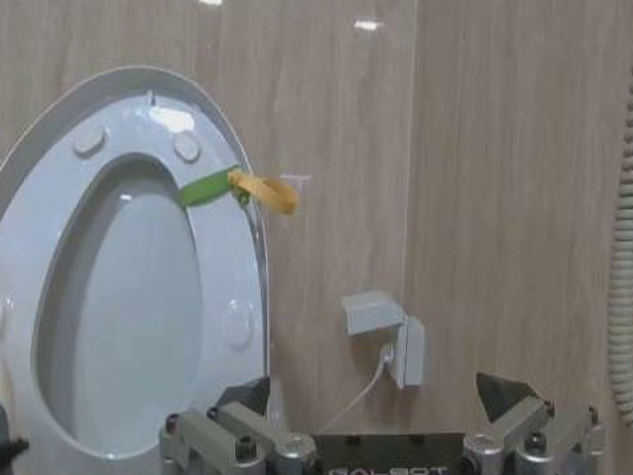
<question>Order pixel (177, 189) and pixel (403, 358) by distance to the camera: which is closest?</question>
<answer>pixel (177, 189)</answer>
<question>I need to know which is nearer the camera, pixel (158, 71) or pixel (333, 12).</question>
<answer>pixel (158, 71)</answer>
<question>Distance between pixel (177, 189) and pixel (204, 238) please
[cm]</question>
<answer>7.7</answer>
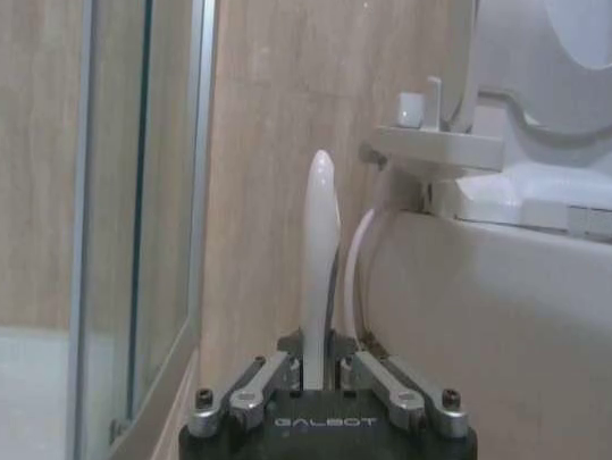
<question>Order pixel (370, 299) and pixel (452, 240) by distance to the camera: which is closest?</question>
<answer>pixel (452, 240)</answer>
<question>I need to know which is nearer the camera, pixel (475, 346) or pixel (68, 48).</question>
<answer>pixel (475, 346)</answer>
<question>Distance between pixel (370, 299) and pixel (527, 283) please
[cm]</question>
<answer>36.6</answer>
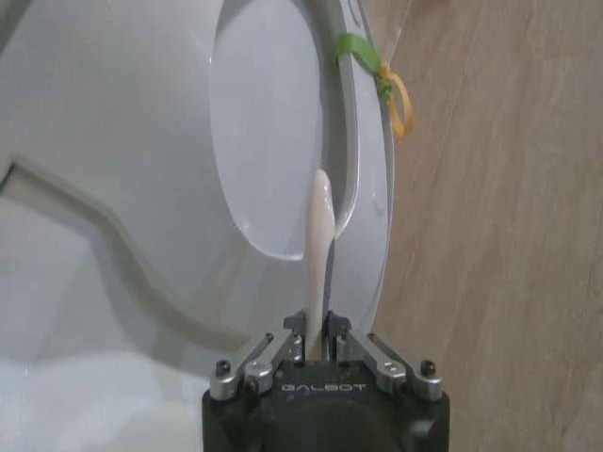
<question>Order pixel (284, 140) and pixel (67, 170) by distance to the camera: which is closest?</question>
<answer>pixel (67, 170)</answer>
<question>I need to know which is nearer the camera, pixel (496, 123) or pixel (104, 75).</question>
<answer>pixel (104, 75)</answer>
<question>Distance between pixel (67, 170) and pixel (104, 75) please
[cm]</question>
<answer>5.4</answer>
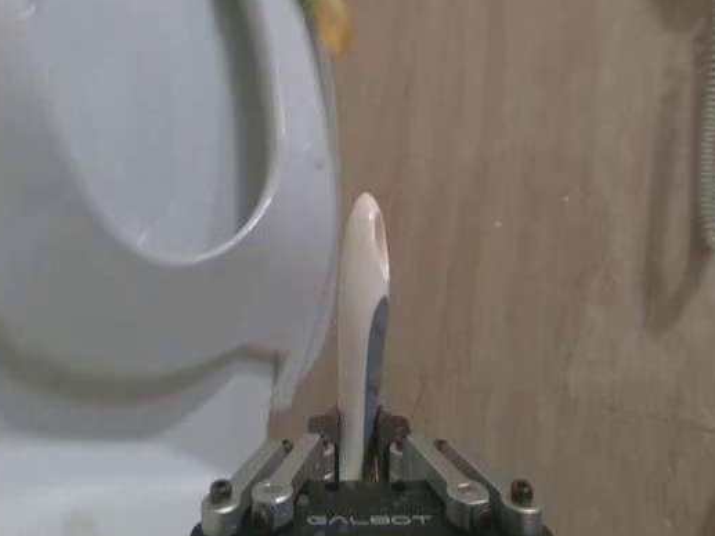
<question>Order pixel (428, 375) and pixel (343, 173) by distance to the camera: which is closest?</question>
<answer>pixel (428, 375)</answer>
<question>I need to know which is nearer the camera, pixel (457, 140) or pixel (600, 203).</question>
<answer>pixel (600, 203)</answer>
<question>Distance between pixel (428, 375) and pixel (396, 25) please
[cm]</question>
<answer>51.8</answer>
